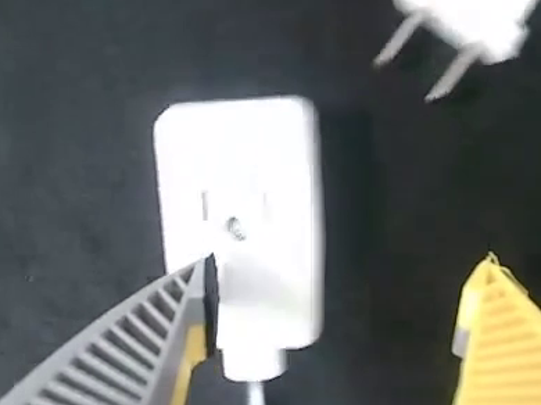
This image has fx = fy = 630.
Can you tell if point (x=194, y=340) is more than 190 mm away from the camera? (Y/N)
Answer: N
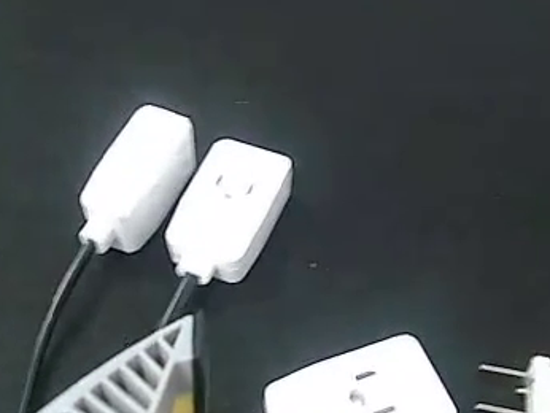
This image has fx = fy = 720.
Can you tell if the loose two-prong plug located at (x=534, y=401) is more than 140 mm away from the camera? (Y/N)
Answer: Y
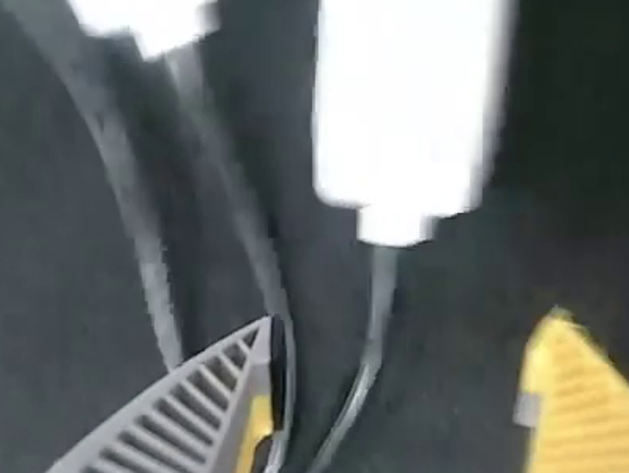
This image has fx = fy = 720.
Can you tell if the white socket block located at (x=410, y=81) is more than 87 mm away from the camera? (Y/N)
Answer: Y
